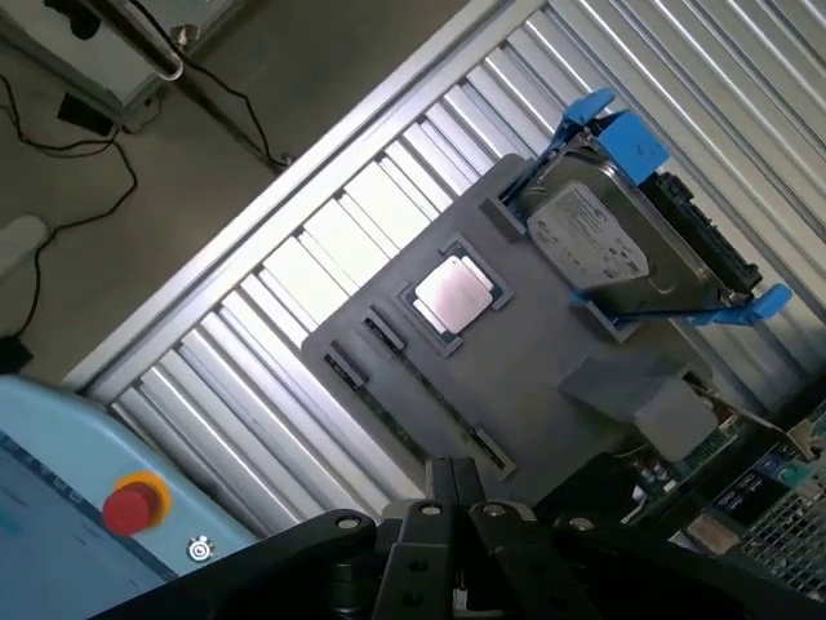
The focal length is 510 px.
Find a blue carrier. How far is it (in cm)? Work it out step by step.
Position in the image: (620, 246)
Edges: (549, 143), (706, 324)
Span in the image = sqrt((706 - 549)^2 + (324 - 143)^2) = 240 px
Actual span: about 11.2 cm
Distance from the camera = focal length * actual span / span in the image = 510 * 11.2 / 240 = 23.8 cm
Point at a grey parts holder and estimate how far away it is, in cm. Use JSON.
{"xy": [542, 376], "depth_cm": 35.6}
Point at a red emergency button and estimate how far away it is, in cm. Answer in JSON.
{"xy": [128, 506], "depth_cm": 30.3}
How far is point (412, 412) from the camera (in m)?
0.357
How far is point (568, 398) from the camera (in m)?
0.356
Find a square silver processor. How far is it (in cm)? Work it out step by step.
Position in the image: (452, 293)
Edges: (426, 320), (480, 270)
Span in the image = sqrt((480 - 426)^2 + (320 - 270)^2) = 74 px
Actual span: about 5.0 cm
Distance from the camera = focal length * actual span / span in the image = 510 * 5.0 / 74 = 34.5 cm
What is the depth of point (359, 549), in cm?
9.8
